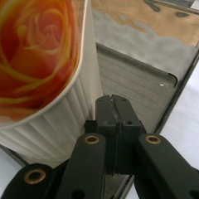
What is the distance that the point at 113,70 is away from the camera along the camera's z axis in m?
0.208

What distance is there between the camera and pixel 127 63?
0.211 metres

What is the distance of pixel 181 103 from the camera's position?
7.16 inches

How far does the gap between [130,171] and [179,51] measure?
0.134m

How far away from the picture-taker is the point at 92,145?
0.068 m

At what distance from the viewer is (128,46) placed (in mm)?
203

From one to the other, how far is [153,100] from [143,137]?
12.0 cm

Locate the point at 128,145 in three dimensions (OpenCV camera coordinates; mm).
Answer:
(13, 20, 80)

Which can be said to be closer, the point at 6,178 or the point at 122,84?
the point at 6,178

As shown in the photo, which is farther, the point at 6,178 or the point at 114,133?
the point at 6,178

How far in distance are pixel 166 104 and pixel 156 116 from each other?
1.7cm

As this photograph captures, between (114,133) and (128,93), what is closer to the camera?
(114,133)

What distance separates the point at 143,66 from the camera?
20.7cm

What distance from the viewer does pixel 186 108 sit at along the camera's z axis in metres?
0.179

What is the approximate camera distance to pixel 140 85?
7.70 inches

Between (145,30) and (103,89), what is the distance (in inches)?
2.81

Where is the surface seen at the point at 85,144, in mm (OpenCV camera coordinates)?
(-6, 17, 69)
